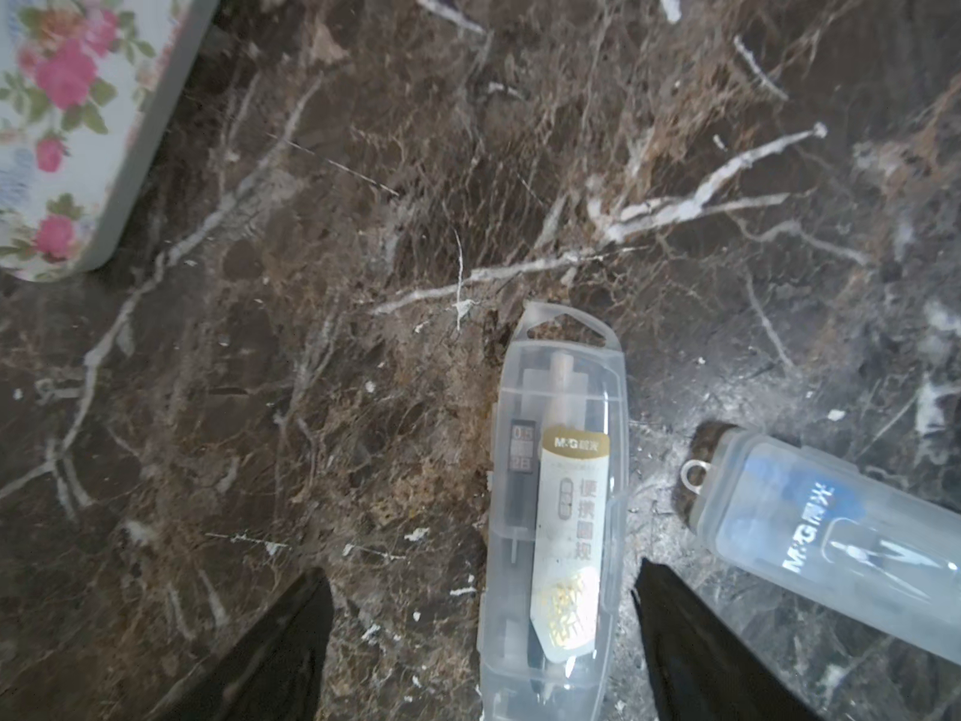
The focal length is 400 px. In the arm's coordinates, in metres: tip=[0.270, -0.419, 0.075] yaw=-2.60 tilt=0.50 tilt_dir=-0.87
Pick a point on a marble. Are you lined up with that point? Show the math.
Marble: pixel (198, 422)
Going straight down, the gripper lands at: (496, 519)
Error right in the image ~ -0.122 m
Error up in the image ~ 0.030 m
Image right, in the arm's axes = (cos(yaw), sin(yaw)) = (cos(-2.60), sin(-2.60)) = (-0.857, -0.516)
Image up, in the arm's axes = (-sin(yaw), cos(yaw)) = (0.516, -0.857)
Move = error right * image right + error up * image up = -0.122 * (-0.857, -0.516) + 0.030 * (0.516, -0.857) = (0.120, 0.037) m
New position = tip + move = (0.270, -0.419) + (0.120, 0.037) = (0.390, -0.382) m
Length of the move = sqrt(0.120**2 + 0.037**2) = 0.126 m
Lined up (within 0.02 m)? 0.126 >= 0.02, so no
